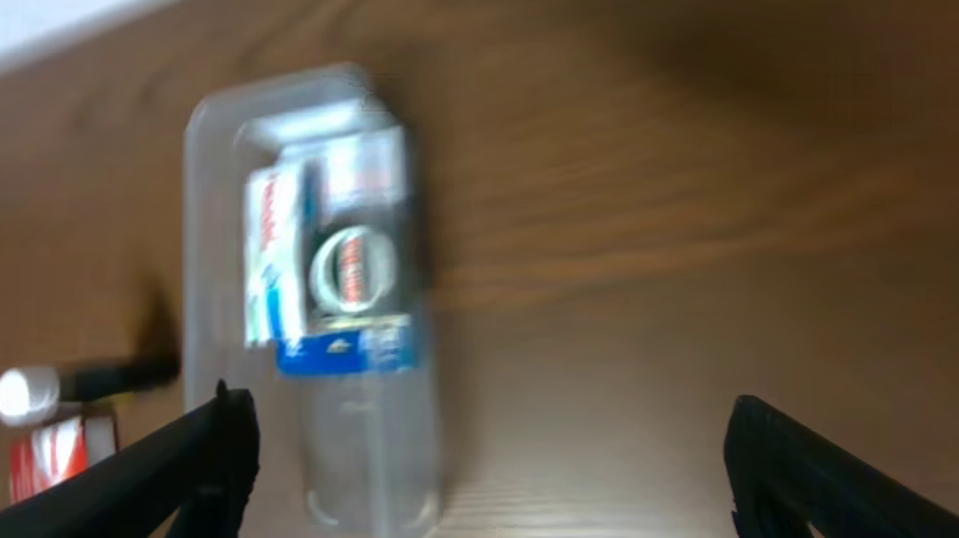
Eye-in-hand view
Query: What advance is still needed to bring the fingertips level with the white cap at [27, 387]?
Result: 20.3cm.
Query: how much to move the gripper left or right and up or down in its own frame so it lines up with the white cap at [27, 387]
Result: Go 30.9cm left and 16.3cm down.
